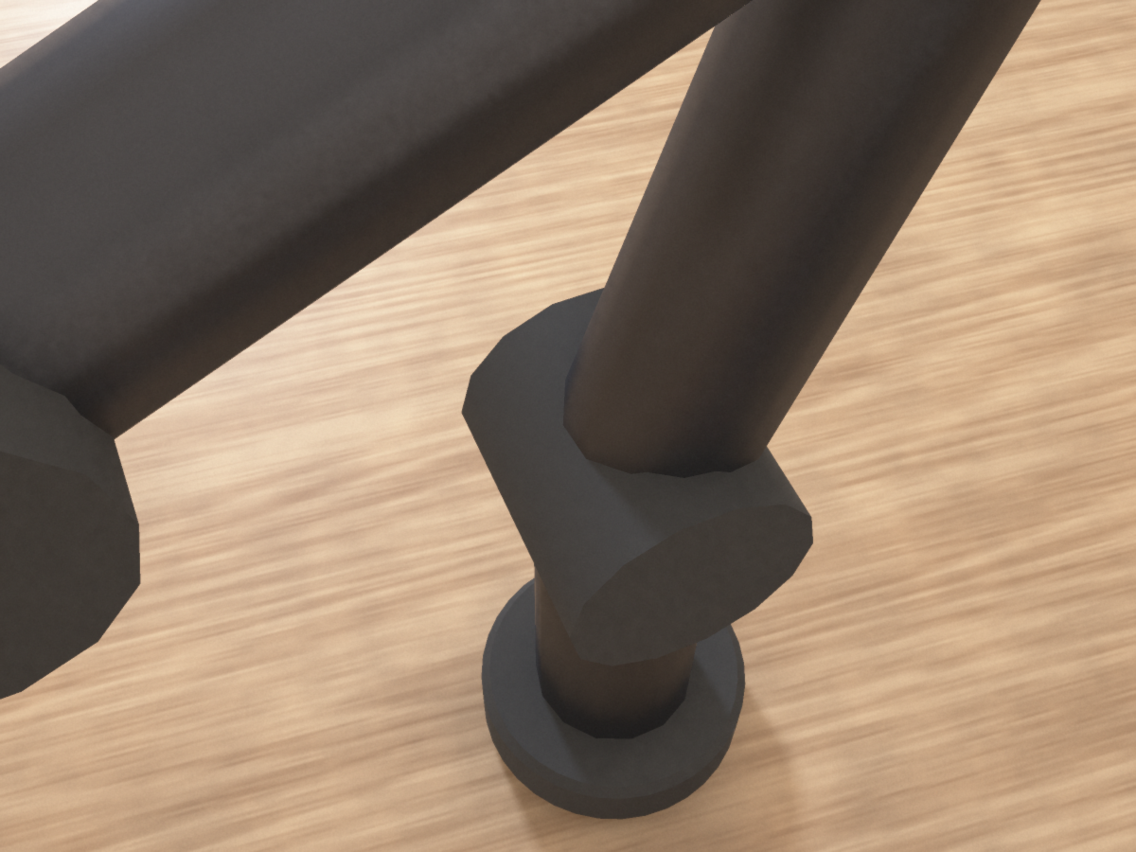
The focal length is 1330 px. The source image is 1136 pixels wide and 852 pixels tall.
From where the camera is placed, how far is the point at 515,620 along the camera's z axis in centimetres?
63.2

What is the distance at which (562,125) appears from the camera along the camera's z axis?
268 millimetres

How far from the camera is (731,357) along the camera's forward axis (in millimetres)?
391

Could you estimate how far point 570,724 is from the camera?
0.600m

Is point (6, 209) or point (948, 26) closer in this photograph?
point (6, 209)

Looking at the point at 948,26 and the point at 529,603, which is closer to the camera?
the point at 948,26

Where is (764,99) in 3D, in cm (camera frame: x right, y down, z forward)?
(5.0, -8.3, 33.7)

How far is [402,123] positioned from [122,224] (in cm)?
5.4

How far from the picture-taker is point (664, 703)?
581 mm

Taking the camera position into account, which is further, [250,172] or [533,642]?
[533,642]

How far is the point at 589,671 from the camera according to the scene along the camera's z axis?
54.6 centimetres

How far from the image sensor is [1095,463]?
2.396 feet

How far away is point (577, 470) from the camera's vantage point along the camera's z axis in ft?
1.450

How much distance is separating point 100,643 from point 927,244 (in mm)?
531

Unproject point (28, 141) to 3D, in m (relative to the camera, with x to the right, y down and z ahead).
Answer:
(-0.097, -0.051, 0.238)

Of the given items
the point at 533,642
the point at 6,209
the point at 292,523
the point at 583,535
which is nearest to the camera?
the point at 6,209

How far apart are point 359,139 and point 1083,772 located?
524 millimetres

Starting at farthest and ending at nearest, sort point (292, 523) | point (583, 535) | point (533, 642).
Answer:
point (292, 523) > point (533, 642) > point (583, 535)

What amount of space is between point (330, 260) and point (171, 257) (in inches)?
1.24

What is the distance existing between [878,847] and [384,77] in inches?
18.89

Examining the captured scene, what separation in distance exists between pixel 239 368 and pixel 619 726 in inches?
12.59

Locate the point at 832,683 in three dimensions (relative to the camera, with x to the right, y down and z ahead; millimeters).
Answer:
(130, 127, 653)

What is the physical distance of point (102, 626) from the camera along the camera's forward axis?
281 millimetres
